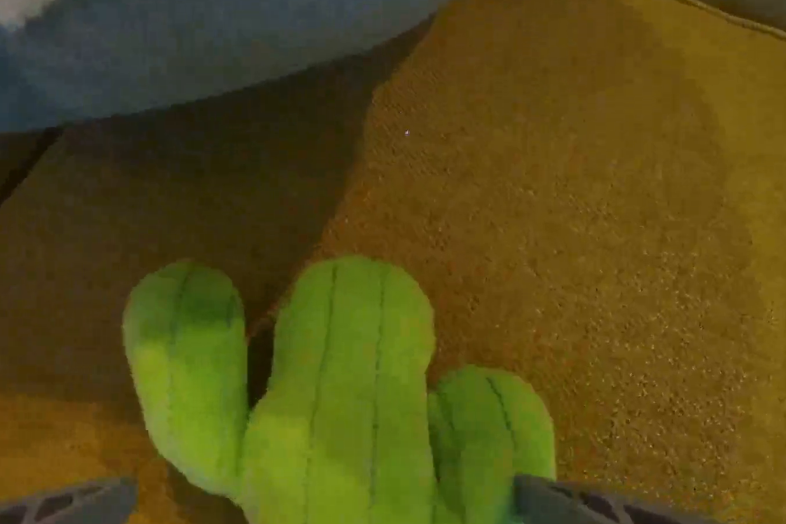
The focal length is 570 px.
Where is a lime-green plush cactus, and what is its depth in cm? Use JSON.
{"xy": [368, 479], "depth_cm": 10.9}
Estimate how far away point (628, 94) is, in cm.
20.9
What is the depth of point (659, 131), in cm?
19.9
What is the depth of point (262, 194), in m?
0.189
